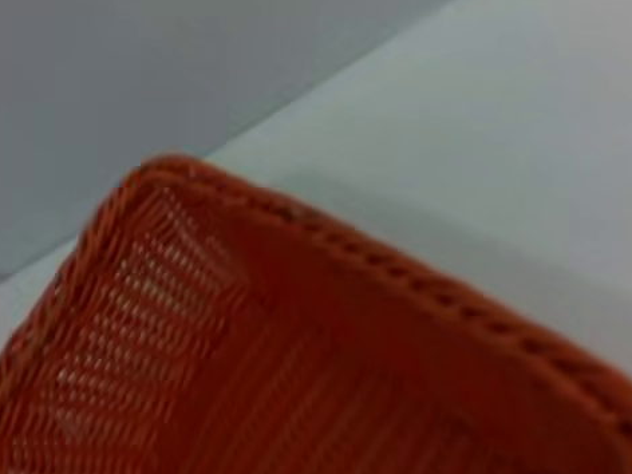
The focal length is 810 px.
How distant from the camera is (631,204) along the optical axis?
355 millimetres

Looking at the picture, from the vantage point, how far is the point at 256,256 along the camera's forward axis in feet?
1.299

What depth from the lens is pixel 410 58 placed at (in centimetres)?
45.4

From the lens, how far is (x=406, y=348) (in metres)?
0.358

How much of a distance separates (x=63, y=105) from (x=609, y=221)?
0.979ft

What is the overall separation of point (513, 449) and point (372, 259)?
0.341ft

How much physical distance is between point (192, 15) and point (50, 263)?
0.725 feet

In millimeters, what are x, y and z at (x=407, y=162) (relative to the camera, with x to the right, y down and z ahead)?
(48, -39, 428)

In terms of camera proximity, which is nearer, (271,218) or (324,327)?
(271,218)

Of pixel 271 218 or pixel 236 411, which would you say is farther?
pixel 236 411

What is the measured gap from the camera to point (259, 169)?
486mm

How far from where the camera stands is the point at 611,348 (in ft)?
1.097

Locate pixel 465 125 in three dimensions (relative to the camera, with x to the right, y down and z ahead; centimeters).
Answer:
(7.7, -5.7, 41.8)

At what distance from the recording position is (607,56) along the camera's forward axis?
0.390m

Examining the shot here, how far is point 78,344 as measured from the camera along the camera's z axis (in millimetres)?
419

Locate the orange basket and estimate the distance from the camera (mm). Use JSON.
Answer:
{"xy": [326, 414], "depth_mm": 394}

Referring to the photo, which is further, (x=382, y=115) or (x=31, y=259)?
(x=31, y=259)

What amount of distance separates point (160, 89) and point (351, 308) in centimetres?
18.6
